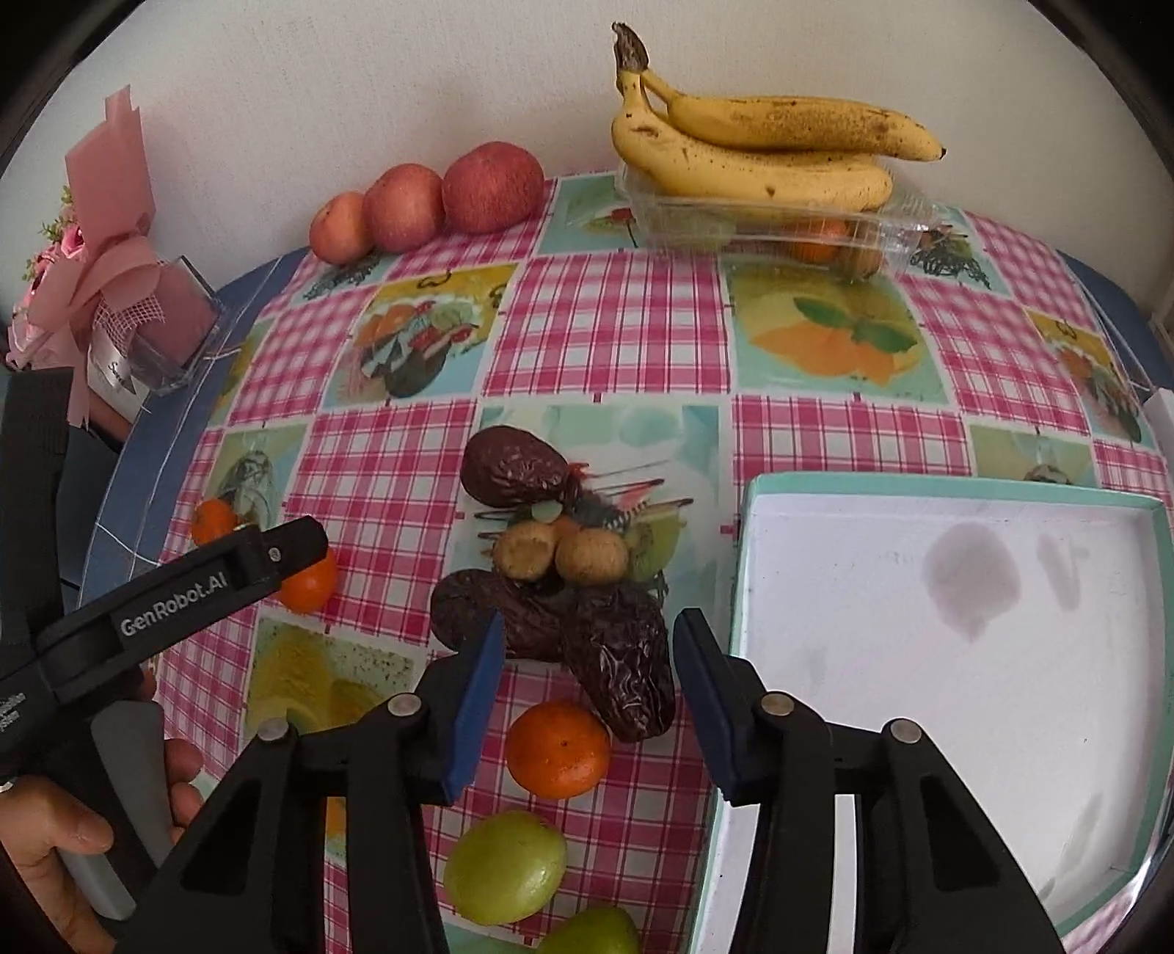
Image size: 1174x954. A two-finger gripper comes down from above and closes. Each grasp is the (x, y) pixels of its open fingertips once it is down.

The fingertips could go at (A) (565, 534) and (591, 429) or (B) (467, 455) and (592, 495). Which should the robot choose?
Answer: B

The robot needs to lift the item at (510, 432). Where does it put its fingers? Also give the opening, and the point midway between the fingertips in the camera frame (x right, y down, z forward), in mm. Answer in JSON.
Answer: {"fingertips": [[457, 550], [573, 409]], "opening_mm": 81, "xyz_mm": [-30, -12, 193]}

